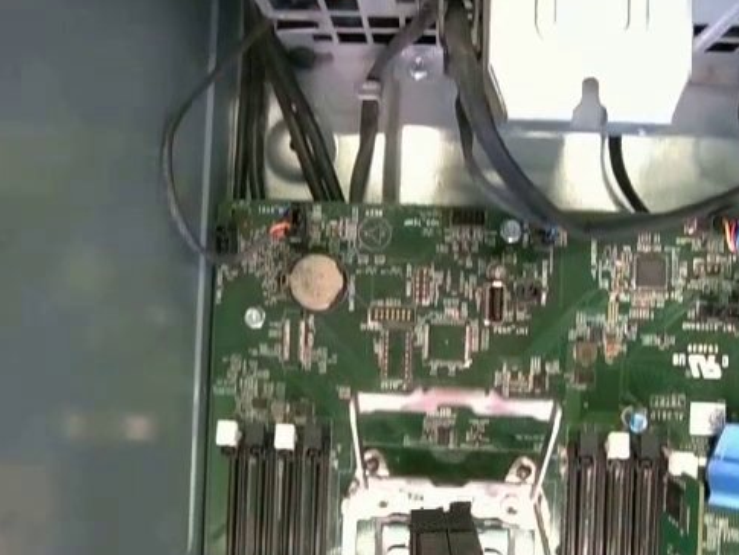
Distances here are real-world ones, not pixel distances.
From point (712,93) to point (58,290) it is 23.5 centimetres.
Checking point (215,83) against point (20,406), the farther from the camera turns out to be point (215,83).
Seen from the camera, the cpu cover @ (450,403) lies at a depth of 22.1 centimetres.
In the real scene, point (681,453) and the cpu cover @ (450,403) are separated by 8.0 centimetres, point to point.
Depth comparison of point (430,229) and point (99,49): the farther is point (430,229).
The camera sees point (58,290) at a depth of 14.1 centimetres.
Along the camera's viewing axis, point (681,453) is 19.2 centimetres out.
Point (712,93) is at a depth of 22.9 centimetres.
